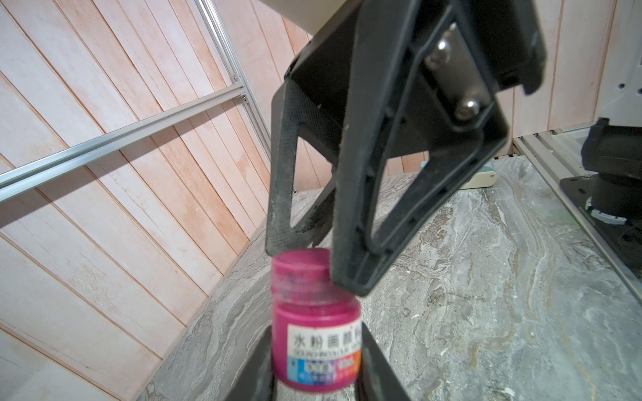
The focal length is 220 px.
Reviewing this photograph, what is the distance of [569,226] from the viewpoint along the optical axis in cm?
35.1

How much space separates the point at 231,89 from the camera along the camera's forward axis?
2.175 ft

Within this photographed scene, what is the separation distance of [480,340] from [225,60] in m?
0.836

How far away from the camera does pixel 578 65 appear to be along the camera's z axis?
473mm

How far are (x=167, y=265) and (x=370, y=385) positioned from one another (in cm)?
55.7

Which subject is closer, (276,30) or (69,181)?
(69,181)

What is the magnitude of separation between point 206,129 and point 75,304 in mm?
436

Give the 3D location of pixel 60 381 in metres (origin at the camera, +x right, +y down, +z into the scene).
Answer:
(-0.400, 0.258, 0.350)

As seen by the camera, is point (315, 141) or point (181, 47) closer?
point (315, 141)

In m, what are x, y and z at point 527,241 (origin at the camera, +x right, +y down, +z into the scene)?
(0.339, 0.054, 0.358)

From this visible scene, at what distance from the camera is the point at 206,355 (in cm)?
41.9

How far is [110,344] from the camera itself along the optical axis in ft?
1.326

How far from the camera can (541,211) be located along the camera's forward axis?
38.8cm

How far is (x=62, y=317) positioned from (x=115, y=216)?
0.550 ft

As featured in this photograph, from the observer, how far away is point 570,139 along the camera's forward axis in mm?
492

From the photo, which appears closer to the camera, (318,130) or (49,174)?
(318,130)

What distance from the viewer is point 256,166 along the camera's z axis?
76.4cm

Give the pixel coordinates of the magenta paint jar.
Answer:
(313, 313)
